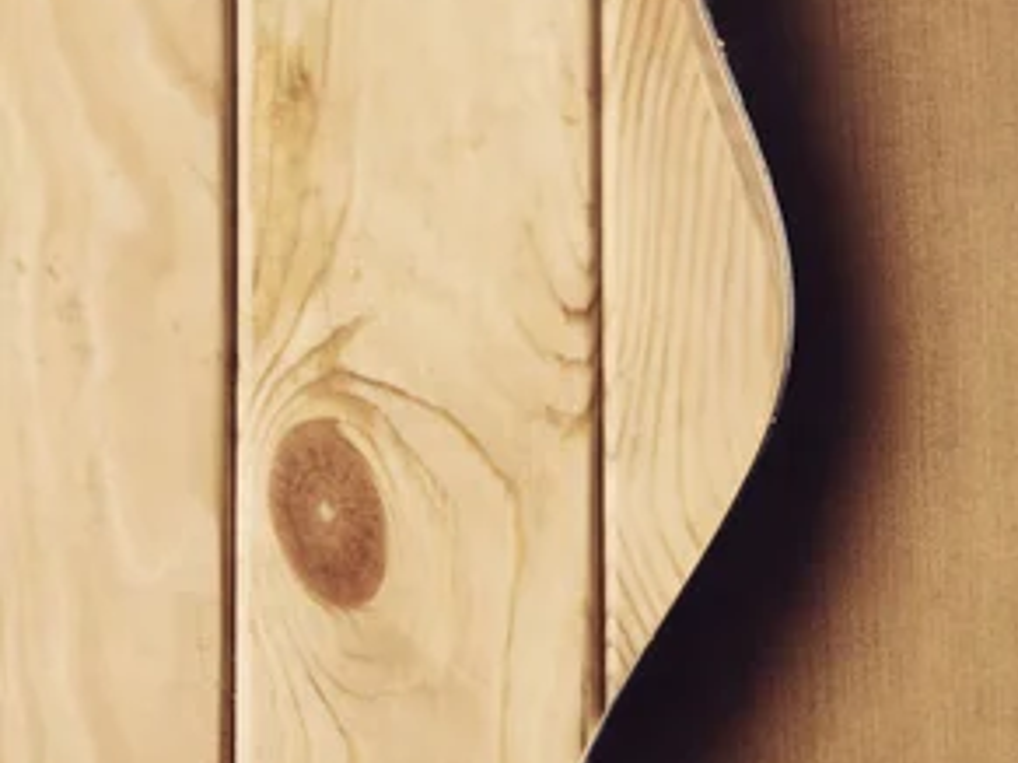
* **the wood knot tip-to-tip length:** 44 millimeters.
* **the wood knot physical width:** 26 millimeters.
